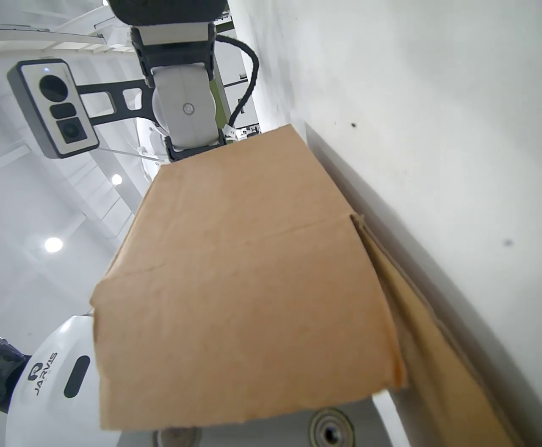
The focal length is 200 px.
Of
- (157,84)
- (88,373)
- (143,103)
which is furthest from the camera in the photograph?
(88,373)

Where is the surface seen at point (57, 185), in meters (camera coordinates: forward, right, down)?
(3.783, -4.061, -0.629)

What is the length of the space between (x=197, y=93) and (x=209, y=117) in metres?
0.017

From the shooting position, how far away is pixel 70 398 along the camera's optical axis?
0.991 ft

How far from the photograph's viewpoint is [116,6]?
0.083 meters

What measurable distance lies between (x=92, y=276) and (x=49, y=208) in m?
1.531

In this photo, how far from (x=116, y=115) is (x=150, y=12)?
0.127 m

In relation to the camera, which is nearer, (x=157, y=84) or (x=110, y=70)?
(x=157, y=84)

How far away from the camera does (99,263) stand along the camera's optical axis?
4.148 m

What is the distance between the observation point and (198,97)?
0.142 meters

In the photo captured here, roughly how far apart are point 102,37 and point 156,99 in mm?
7160

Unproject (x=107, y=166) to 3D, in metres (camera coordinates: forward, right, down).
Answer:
(4.598, -3.624, -1.176)

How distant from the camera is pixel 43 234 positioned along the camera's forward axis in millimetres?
3381

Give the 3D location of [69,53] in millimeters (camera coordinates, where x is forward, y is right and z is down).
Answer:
(3973, -4268, -3650)

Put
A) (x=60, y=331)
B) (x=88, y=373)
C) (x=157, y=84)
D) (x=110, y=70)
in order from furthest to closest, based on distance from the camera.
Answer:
(x=110, y=70) → (x=60, y=331) → (x=88, y=373) → (x=157, y=84)

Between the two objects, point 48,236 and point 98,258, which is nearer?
point 48,236

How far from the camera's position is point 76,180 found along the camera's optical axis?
3983mm

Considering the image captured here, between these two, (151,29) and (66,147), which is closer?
(151,29)

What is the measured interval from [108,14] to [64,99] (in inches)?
266.73

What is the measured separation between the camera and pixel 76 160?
4.034 m

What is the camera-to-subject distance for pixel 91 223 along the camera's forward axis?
4312 mm

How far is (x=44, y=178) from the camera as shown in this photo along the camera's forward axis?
11.726 feet

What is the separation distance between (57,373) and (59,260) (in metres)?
4.658
